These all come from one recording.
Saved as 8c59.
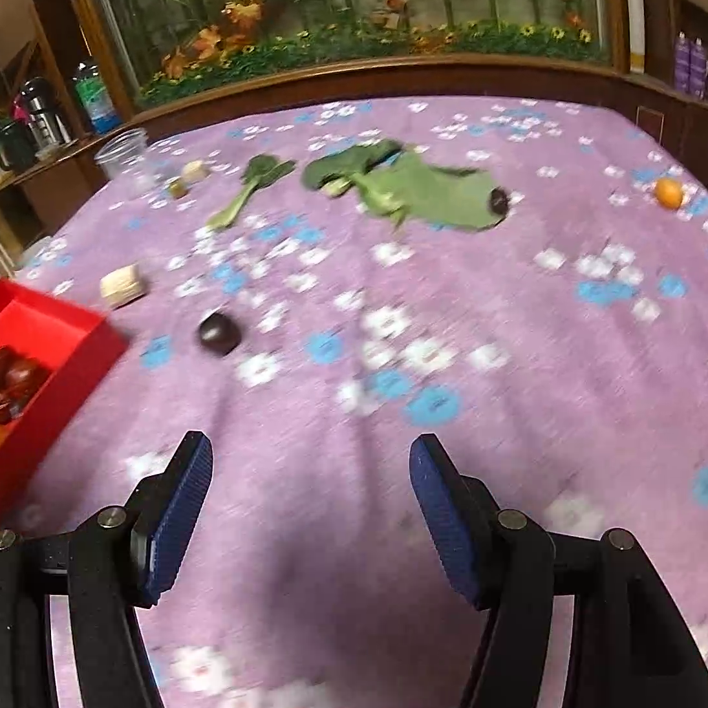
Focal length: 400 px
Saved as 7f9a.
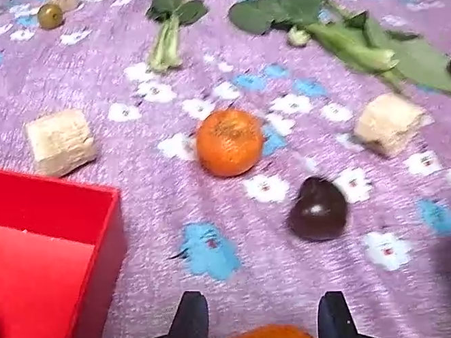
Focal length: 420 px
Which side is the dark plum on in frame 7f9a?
right
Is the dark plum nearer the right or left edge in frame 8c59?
left
